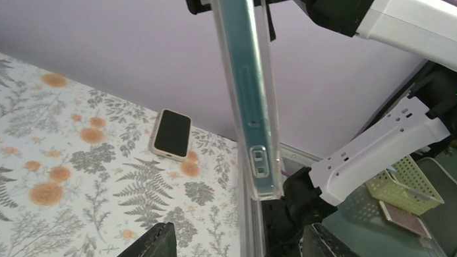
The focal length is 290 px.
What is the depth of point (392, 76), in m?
0.707
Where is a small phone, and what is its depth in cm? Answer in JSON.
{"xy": [171, 136], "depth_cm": 61.3}
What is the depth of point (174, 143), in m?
0.601
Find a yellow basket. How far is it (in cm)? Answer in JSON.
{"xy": [409, 192], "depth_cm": 79.3}
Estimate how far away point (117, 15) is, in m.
0.605
